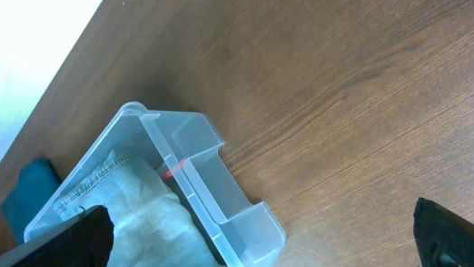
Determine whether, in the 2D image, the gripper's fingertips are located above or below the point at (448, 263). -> above
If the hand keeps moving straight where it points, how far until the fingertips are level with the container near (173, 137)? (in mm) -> approximately 247 millimetres
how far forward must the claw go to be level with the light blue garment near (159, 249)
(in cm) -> approximately 22.5 centimetres
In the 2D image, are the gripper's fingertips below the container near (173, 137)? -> yes
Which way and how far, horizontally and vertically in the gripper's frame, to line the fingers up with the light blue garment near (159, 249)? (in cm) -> left 13.1 centimetres / down 27.7 centimetres
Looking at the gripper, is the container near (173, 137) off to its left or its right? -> left
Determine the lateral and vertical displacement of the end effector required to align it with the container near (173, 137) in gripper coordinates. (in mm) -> left 97 millimetres / down 108 millimetres
